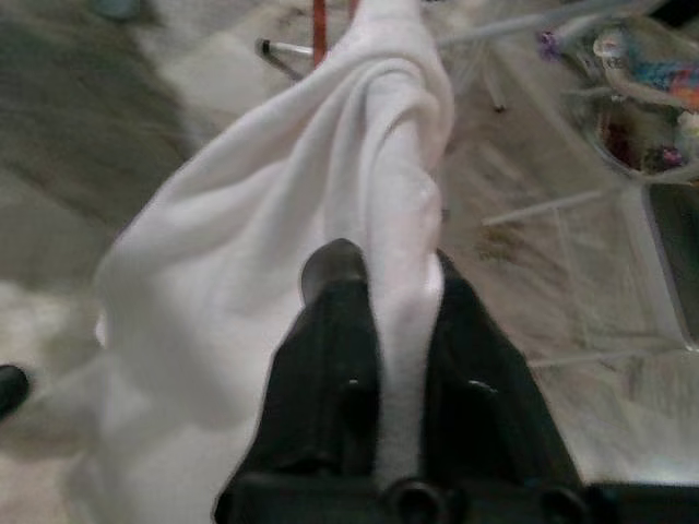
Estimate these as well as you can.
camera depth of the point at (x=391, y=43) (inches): 4
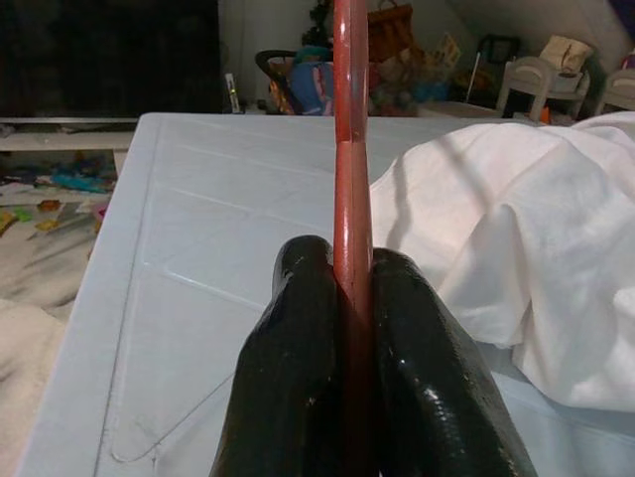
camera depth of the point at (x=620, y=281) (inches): 7
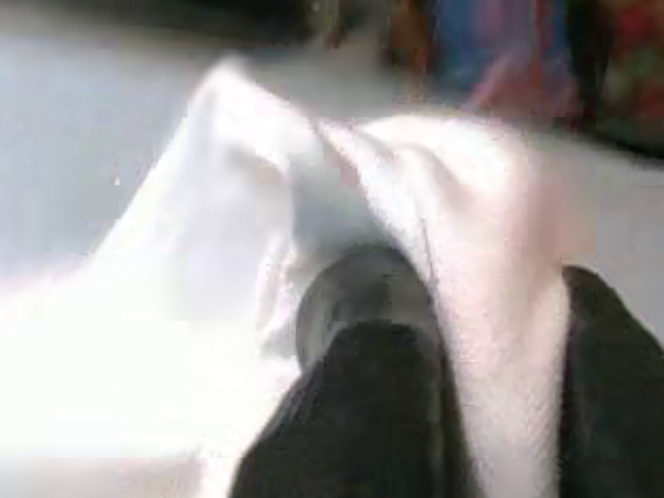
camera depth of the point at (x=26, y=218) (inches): 17
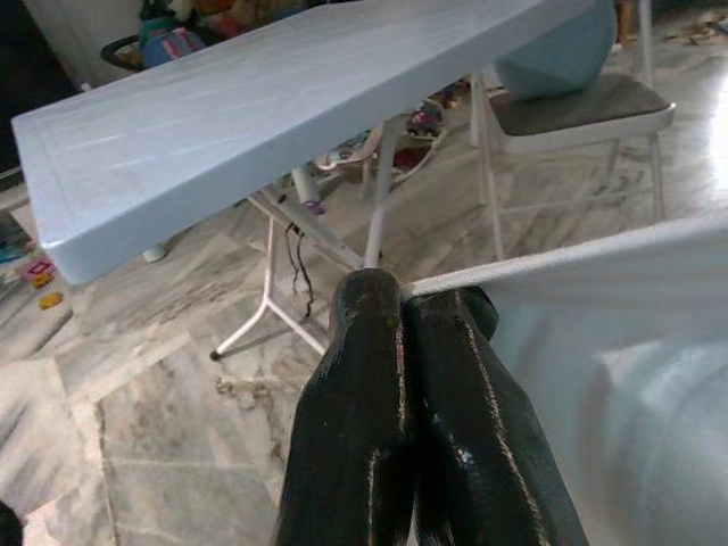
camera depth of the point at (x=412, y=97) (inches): 20
